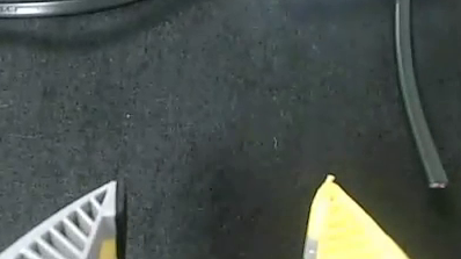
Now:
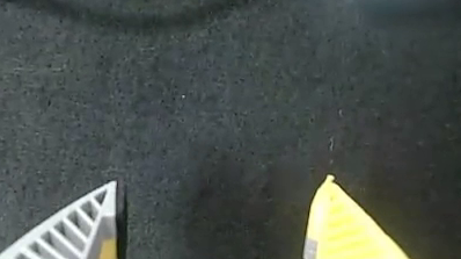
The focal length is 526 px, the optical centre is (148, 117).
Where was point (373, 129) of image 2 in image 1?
[313, 123]
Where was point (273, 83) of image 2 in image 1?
[212, 91]
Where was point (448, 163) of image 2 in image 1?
[389, 146]
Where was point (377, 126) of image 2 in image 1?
[315, 119]
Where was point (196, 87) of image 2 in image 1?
[139, 105]
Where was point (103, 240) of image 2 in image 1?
on the gripper
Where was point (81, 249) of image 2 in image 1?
on the gripper
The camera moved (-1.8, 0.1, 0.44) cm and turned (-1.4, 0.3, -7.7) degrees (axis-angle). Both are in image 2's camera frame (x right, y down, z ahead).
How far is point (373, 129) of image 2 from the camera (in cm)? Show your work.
In image 1: (313, 123)
Lens distortion: small
With the camera's turn undone = (313, 123) rotated by (1.4, -0.3, 7.7) degrees = (308, 132)
Shift in x = 308 − 373 = -65 px
Pixels from centre = 308 − 148 = 160 px
Depth = (focal length × move right − pixels from centre × move ahead) ÷ shift = (526 × (-1.8) − 160 × 0.44) ÷ (-65) = (-946.8 − 70.4) ÷ (-65) = -1017.2 ÷ (-65) = 15.6 cm
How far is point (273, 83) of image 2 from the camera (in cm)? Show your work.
In image 1: (212, 91)
Lens distortion: small
With the camera's turn undone = (212, 91) rotated by (1.4, -0.3, 7.7) degrees = (213, 87)
Shift in x = 213 − 273 = -60 px
Pixels from centre = 213 − 148 = 65 px
Depth = (focal length × move right − pixels from centre × move ahead) ÷ shift = (526 × (-1.8) − 65 × 0.44) ÷ (-60) = (-946.8 − 28.6) ÷ (-60) = -975.4 ÷ (-60) = 16.3 cm
